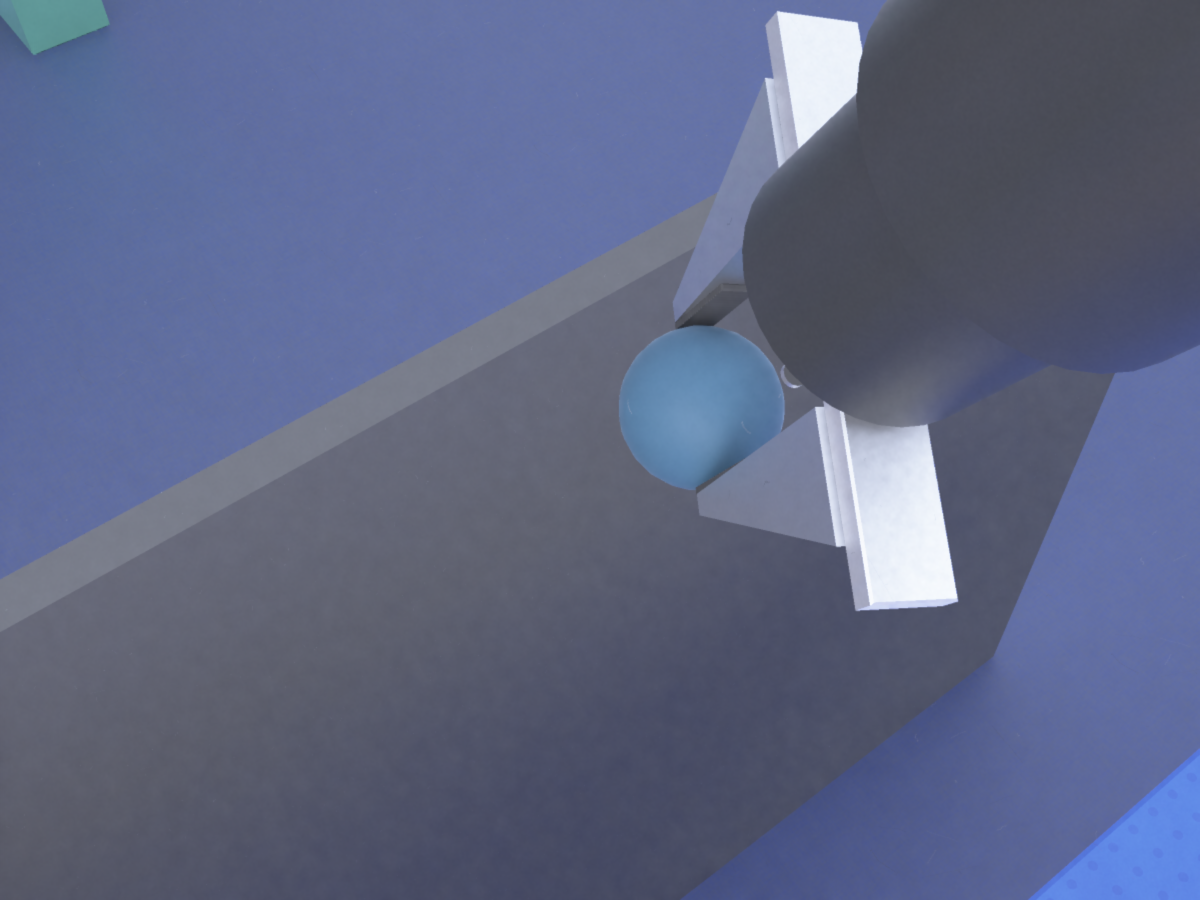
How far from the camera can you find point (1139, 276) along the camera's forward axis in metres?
0.175

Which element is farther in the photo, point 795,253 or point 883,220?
point 795,253

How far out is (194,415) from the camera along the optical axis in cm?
154.7

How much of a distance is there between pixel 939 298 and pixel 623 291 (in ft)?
1.132

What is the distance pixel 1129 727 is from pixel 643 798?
1.892 feet

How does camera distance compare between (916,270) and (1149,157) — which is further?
(916,270)

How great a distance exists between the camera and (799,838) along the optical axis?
1228mm

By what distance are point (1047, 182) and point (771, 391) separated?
0.147 meters

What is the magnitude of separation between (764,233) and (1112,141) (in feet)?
0.281

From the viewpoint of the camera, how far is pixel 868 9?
79.25 inches

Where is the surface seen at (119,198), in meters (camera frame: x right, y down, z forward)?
(-0.630, -0.330, 1.778)

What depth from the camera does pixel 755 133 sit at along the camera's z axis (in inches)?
11.05

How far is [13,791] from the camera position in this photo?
510 mm

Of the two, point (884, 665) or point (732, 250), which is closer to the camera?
point (732, 250)

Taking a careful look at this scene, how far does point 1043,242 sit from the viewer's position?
178 mm

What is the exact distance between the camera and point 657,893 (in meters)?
1.138

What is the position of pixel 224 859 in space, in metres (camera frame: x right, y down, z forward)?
(-0.178, 0.194, 0.643)

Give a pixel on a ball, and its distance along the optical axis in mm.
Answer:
(699, 404), 308 mm
